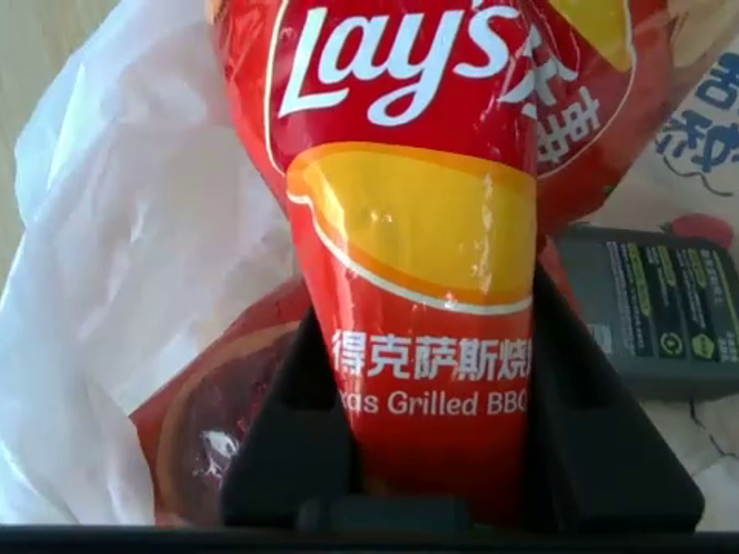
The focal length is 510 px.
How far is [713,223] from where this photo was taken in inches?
8.61

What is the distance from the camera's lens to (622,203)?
230 millimetres

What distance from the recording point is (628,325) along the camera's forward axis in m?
0.17

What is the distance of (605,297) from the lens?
0.17 metres

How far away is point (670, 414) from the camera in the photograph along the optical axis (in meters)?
0.19

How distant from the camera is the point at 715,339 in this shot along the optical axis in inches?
6.73

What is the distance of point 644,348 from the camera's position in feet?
0.55
